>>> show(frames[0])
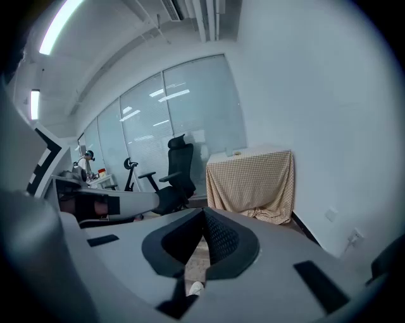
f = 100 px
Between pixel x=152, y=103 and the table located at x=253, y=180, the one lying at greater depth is pixel x=152, y=103.
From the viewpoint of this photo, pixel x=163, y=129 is 1.44 meters away.
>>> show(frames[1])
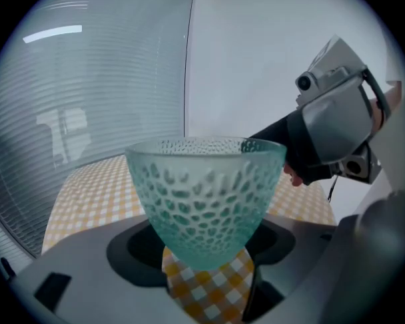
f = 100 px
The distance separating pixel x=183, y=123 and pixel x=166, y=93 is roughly 0.18 meters.
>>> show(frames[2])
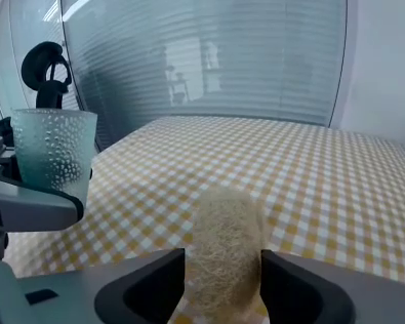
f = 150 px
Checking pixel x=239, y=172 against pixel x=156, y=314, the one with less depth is pixel x=156, y=314.
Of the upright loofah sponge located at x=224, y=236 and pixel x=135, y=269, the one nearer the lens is pixel x=135, y=269.
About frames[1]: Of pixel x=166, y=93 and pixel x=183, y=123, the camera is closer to pixel x=166, y=93.
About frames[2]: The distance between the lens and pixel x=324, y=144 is 0.26 meters.
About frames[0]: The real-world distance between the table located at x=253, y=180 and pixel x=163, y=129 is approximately 1.44 meters.
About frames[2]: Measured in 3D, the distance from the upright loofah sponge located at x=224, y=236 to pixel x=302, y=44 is 0.47 meters.
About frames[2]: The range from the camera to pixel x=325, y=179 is 0.18 meters.
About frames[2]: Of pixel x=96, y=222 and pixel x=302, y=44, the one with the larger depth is pixel x=302, y=44.
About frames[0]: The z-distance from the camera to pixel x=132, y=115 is 1.45 meters.
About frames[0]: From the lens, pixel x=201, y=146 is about 1.44 meters away.
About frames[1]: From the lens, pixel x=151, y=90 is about 0.36 meters away.
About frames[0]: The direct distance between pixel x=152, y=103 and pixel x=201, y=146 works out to 1.12 meters.
